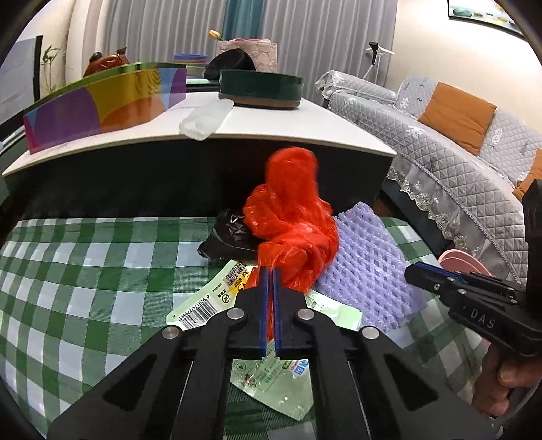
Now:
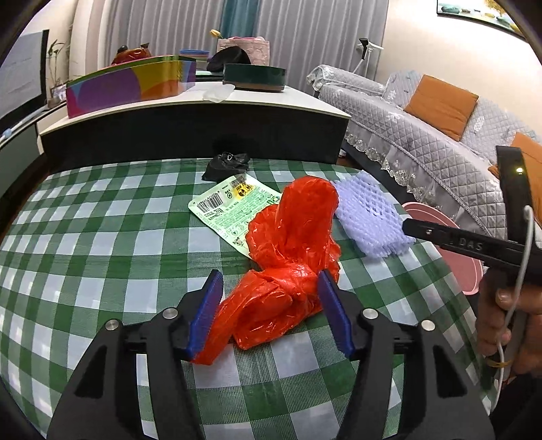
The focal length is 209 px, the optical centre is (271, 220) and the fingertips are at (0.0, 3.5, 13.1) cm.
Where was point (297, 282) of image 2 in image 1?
out of view
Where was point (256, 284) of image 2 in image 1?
out of view
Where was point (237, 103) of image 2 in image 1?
[233, 137]
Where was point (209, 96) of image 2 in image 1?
[187, 127]
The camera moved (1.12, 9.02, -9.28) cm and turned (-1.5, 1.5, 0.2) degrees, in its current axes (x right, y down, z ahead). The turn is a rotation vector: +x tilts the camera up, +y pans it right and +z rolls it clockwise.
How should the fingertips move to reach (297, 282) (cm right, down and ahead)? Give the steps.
Match in image 1: out of view, so can't triangulate
Depth by eye ≈ 12.2 cm
Right of the camera = (x − centre x) × depth / focal length = (297 − 271) × 12.2 / 209 = 1.5 cm
Down from the camera = (y − centre y) × depth / focal length = (282 − 220) × 12.2 / 209 = 3.6 cm
From the fingertips = (right, down, depth) − fingertips = (1.5, 3.6, 12.2) − (0.0, 3.5, 13.1) = (1.5, 0.1, -0.9) cm
Would closing now pinch that exact spot? yes
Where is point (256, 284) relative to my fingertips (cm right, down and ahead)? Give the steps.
Match in image 1: out of view, so can't triangulate
Depth by eye ≈ 11.7 cm
Right of the camera = (x − centre x) × depth / focal length = (256 − 271) × 11.7 / 209 = -0.8 cm
Down from the camera = (y − centre y) × depth / focal length = (284 − 220) × 11.7 / 209 = 3.6 cm
From the fingertips = (right, down, depth) − fingertips = (-0.8, 3.6, 11.7) − (0.0, 3.5, 13.1) = (-0.8, 0.1, -1.4) cm
Would closing now pinch that exact spot? yes
